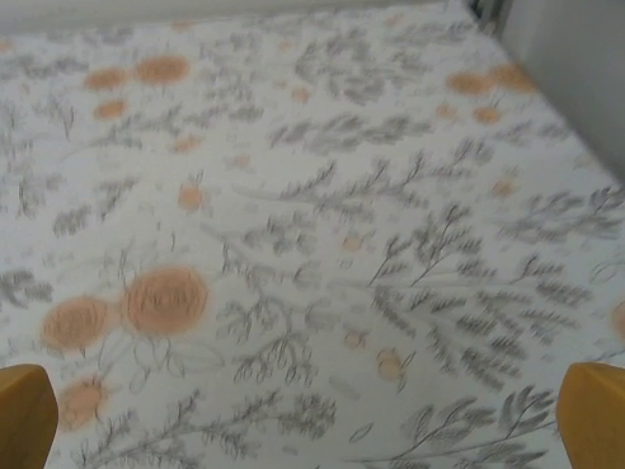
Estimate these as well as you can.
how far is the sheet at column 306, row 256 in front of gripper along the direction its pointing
14.8 cm.
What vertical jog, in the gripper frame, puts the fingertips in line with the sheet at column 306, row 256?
Down: 6.2 cm.
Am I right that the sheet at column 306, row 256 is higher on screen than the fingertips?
Yes.
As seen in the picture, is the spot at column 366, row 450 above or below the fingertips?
Below.
